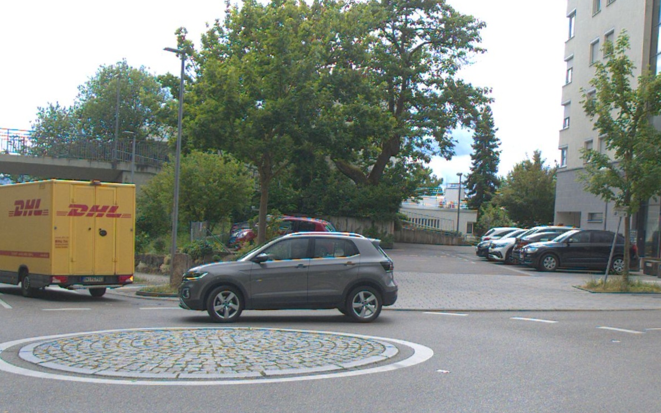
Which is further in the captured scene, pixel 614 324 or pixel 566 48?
pixel 566 48

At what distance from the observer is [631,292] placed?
23.0 metres

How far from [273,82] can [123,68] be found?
2995 centimetres

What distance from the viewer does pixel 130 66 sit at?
58715 millimetres

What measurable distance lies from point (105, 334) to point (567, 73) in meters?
49.4

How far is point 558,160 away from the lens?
63.7m

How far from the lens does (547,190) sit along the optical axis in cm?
6176

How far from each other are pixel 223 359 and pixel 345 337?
2938 millimetres

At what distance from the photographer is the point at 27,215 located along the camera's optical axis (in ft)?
71.4

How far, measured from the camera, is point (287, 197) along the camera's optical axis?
50.9 metres

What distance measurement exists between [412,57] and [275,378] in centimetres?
4506

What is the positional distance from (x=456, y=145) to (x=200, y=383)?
4597 centimetres

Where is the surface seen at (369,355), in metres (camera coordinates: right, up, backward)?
(0.49, -1.78, -11.17)

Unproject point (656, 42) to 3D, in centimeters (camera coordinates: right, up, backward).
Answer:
(1587, 761, -4346)

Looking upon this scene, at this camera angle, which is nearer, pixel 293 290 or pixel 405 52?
pixel 293 290

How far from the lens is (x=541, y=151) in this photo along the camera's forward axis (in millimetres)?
62375

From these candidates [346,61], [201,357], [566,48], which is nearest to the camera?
[201,357]

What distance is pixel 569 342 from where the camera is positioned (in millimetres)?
13246

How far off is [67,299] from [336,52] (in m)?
11.5

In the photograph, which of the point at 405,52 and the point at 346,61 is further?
the point at 405,52

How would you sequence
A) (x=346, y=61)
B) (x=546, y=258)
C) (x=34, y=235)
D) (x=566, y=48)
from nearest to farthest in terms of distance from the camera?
(x=34, y=235) → (x=346, y=61) → (x=546, y=258) → (x=566, y=48)

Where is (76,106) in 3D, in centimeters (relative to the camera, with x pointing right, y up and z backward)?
(-1643, 617, -5855)

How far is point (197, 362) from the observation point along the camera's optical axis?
10235 millimetres
